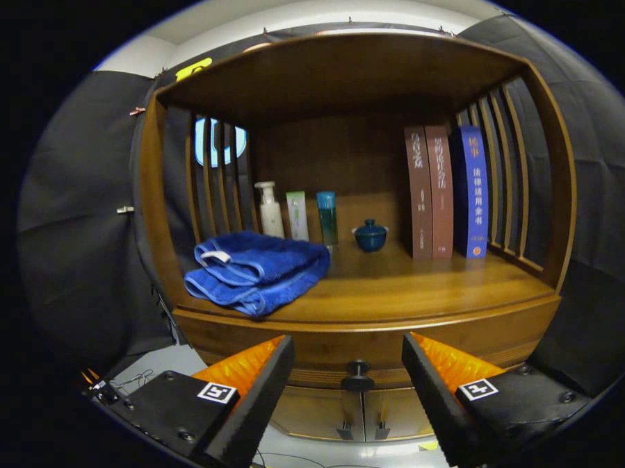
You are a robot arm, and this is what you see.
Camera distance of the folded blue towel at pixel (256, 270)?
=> 27.5 centimeters
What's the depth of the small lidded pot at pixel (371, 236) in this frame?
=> 42.1 centimeters
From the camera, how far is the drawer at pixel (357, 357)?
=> 21.3 centimeters
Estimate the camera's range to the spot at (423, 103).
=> 38.7 centimeters
